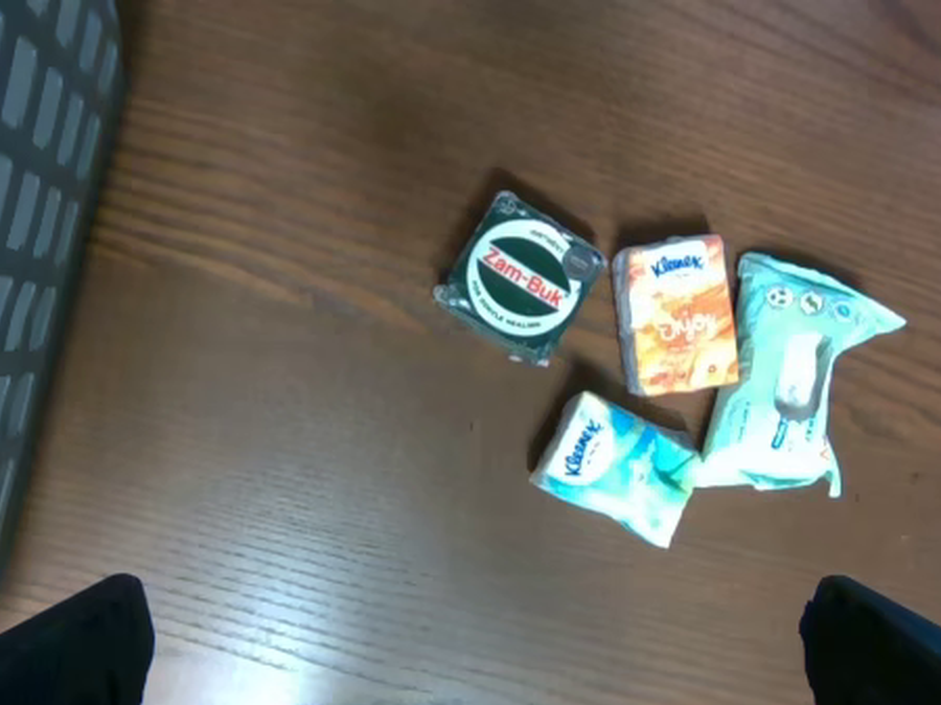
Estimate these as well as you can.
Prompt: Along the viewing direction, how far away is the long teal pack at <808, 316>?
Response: The camera is 33.5 centimeters from the long teal pack at <808, 316>.

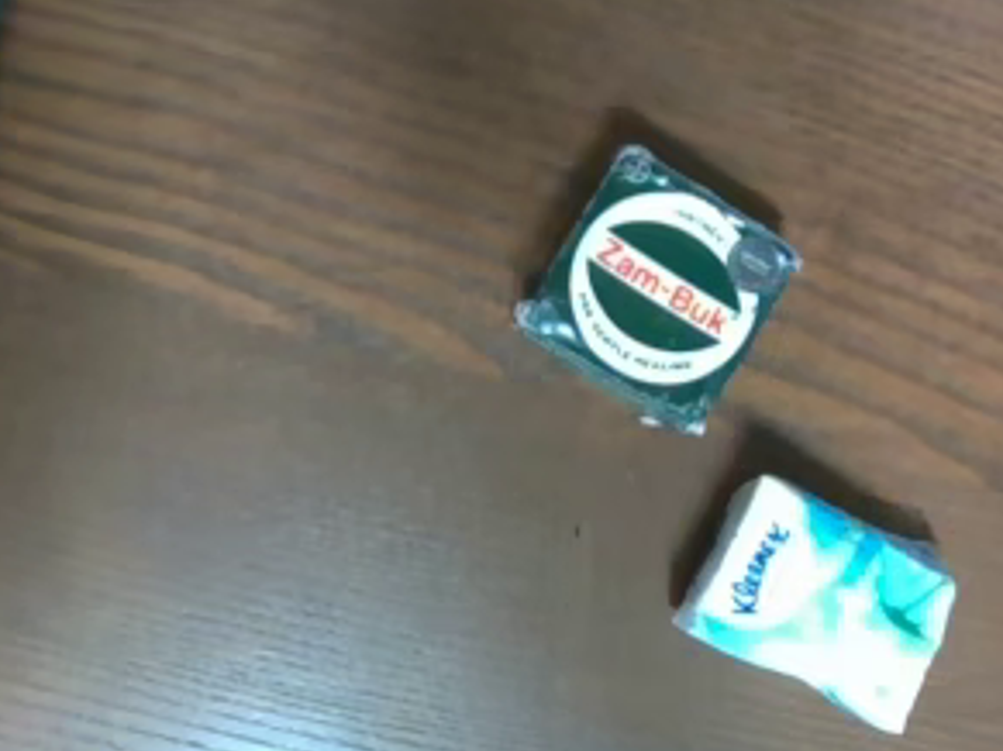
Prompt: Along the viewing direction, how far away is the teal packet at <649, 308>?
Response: The camera is 32.4 centimeters from the teal packet at <649, 308>.

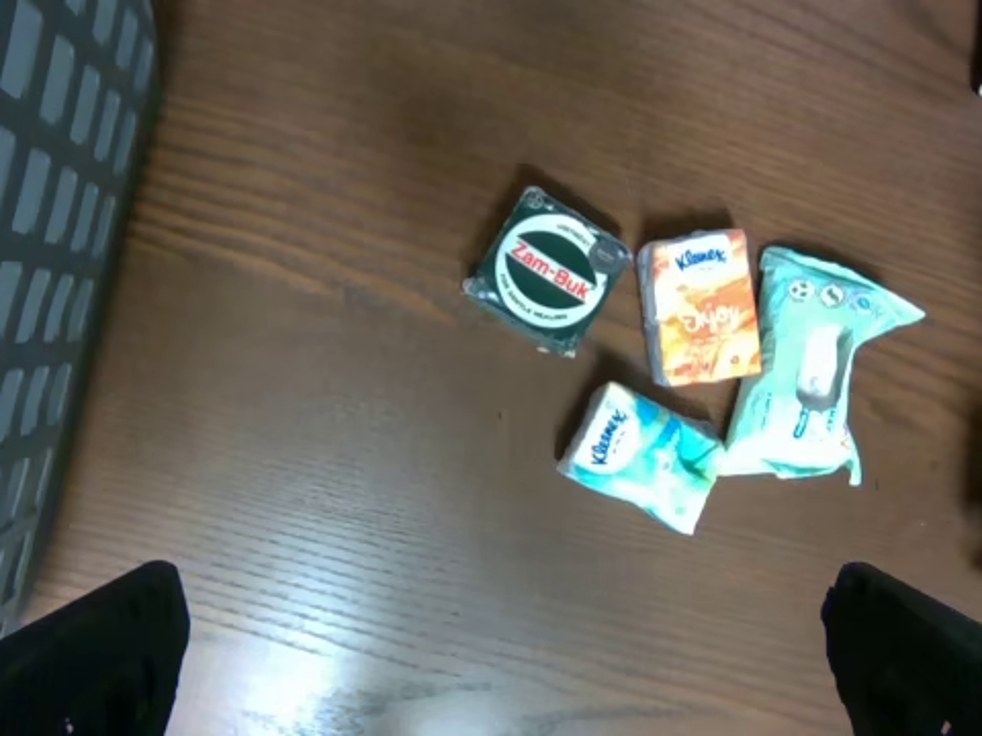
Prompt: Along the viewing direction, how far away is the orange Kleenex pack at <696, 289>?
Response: The camera is 32.8 centimeters from the orange Kleenex pack at <696, 289>.

